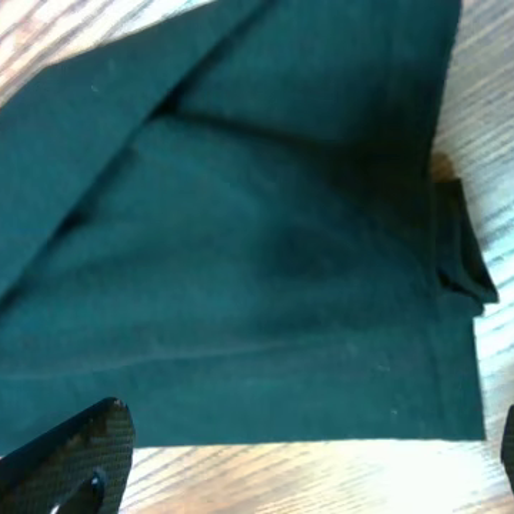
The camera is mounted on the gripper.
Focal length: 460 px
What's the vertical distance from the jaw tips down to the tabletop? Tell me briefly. To bring its tips level with the tabletop, the hand must descend 0.099 metres.
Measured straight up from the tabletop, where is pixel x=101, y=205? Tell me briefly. Pixel x=101, y=205 is 0.000 metres above the tabletop.
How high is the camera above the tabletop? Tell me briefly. The lens's height over the tabletop is 0.164 metres.
